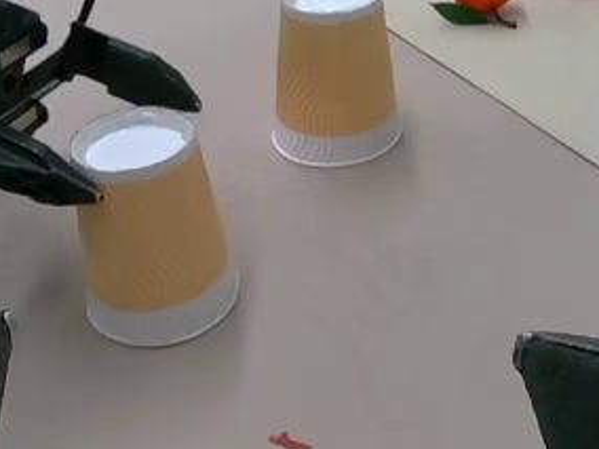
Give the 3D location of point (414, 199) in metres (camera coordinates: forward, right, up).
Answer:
(0.442, 0.058, 0.012)

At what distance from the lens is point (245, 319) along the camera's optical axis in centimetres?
37.5

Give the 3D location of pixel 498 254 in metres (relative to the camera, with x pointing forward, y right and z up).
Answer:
(0.403, 0.092, -0.015)

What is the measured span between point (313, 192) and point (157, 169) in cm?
13.9

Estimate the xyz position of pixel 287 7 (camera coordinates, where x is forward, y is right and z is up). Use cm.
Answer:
(43.9, -0.7, 11.1)

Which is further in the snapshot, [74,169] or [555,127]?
[555,127]

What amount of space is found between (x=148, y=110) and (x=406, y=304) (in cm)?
14.3

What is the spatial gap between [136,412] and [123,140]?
0.370ft

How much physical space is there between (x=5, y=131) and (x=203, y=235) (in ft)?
0.302

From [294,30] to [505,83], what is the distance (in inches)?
6.09

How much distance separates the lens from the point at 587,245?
405 millimetres

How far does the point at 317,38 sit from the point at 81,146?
14.7cm

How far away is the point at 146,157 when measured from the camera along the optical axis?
0.332 m

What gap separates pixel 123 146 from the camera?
1.115ft

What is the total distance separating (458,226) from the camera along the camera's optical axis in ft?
1.383

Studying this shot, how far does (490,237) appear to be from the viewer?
41.4 centimetres

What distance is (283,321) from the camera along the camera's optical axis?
37.3cm

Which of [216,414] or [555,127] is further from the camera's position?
[555,127]

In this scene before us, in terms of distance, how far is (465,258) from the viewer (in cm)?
40.1

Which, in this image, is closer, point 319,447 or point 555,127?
point 319,447

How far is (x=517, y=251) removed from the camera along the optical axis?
1.324 feet
